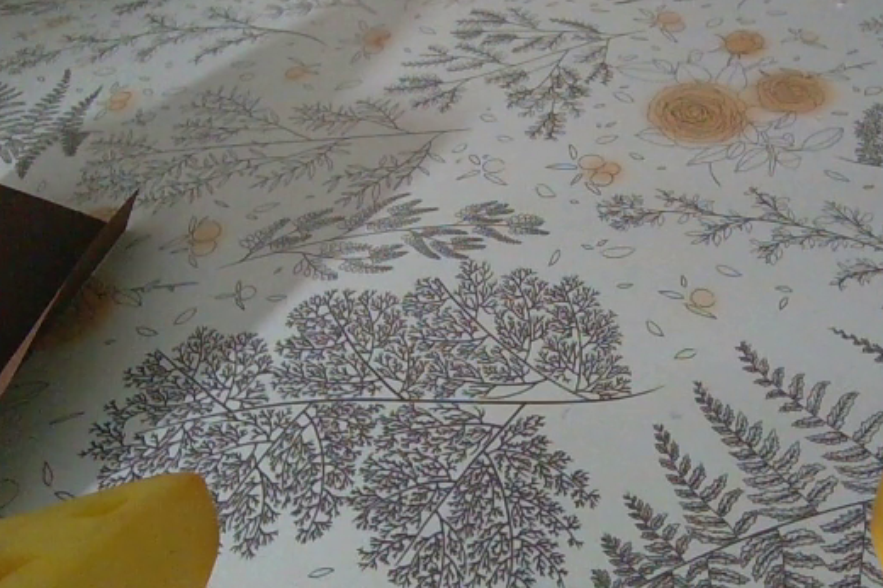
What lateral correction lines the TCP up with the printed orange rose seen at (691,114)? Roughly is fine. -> right 6 centimeters
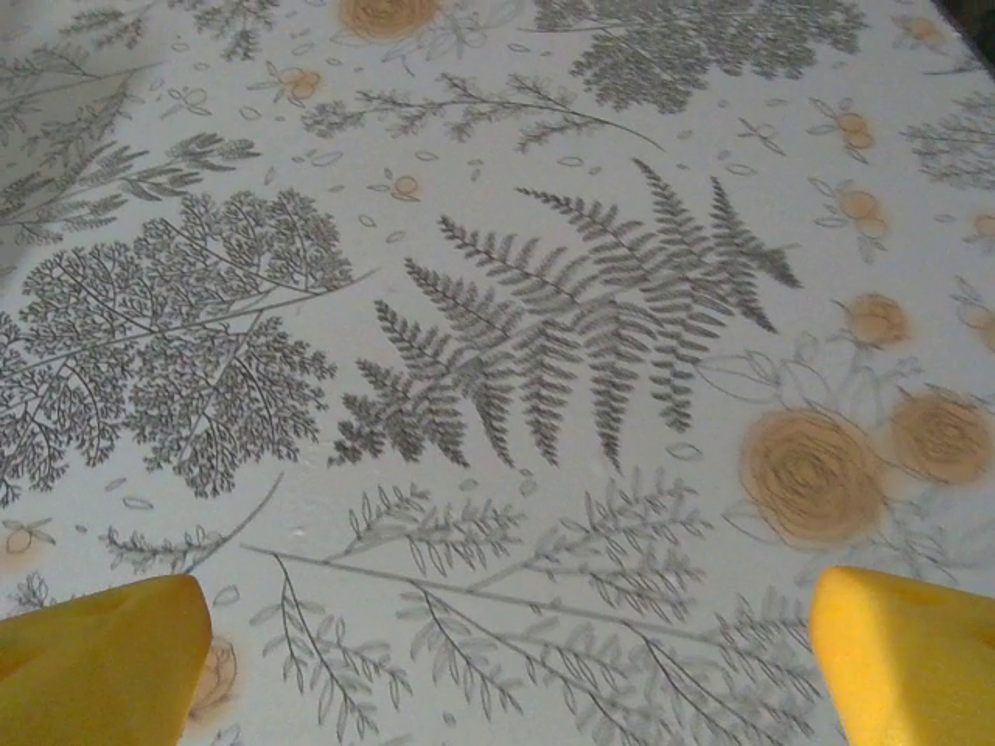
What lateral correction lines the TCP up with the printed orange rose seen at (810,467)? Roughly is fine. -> right 9 centimeters
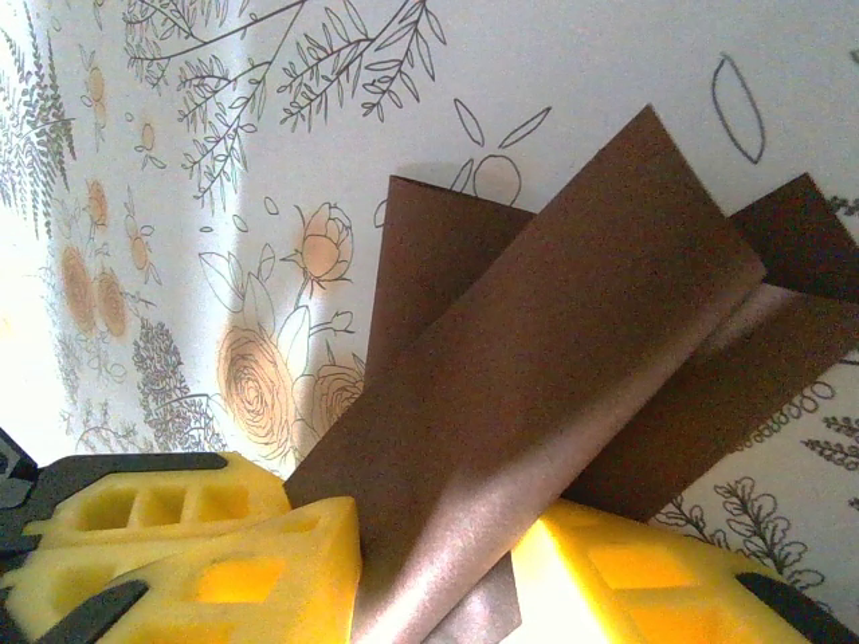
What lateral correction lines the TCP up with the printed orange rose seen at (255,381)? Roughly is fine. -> left 5 centimeters
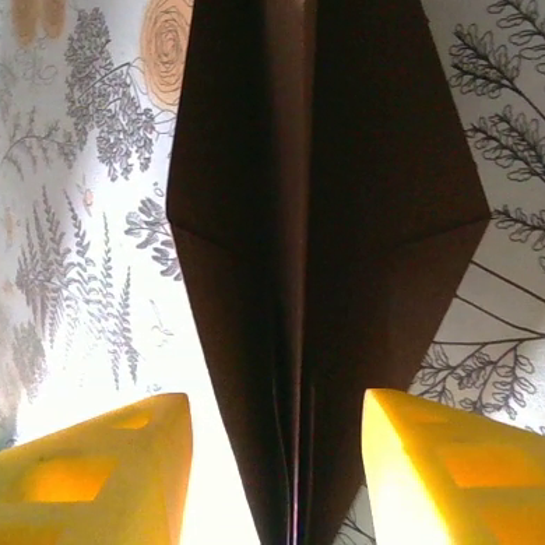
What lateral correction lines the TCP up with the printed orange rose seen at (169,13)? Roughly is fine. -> left 3 centimeters
